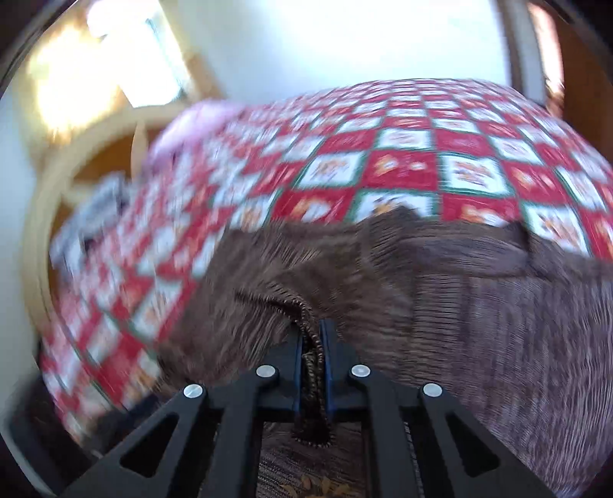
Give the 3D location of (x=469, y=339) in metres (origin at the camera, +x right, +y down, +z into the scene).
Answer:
(0.097, 0.045, 0.113)

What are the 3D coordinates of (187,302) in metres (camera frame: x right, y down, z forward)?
(-0.120, 0.038, 0.211)

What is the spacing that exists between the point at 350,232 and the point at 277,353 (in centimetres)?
13.6

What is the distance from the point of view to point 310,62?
1423 mm

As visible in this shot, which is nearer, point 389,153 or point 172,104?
point 389,153

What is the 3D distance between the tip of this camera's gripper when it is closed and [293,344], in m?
0.04

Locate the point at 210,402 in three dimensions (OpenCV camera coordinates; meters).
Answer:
(-0.032, 0.045, 0.062)

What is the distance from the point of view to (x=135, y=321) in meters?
0.24

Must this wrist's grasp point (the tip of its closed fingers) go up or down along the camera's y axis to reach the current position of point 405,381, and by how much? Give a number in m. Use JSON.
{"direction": "down", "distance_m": 0.029}

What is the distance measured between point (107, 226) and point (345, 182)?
3.199ft

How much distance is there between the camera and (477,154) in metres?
0.23

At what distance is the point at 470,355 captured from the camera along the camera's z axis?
106 mm

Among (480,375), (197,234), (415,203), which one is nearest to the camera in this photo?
(480,375)

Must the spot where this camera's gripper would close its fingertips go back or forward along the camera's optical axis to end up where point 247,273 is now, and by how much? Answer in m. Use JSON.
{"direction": "forward", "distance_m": 0.077}

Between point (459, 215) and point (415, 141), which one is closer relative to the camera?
point (459, 215)

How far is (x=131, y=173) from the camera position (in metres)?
1.03

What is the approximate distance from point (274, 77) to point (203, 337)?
2.23 meters

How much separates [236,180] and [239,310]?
1.068 ft

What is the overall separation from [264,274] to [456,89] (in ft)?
2.80

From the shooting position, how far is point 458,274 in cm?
14.3

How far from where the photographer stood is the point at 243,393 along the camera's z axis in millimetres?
63

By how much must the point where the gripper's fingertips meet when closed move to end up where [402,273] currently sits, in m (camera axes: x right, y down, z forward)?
(0.066, -0.030, 0.029)

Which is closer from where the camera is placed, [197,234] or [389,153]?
[389,153]

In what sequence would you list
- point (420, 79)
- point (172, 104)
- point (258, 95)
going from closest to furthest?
point (420, 79) → point (172, 104) → point (258, 95)

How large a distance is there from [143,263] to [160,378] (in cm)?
25.9

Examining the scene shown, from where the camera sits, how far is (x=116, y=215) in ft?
2.45

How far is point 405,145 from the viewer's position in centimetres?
28.8
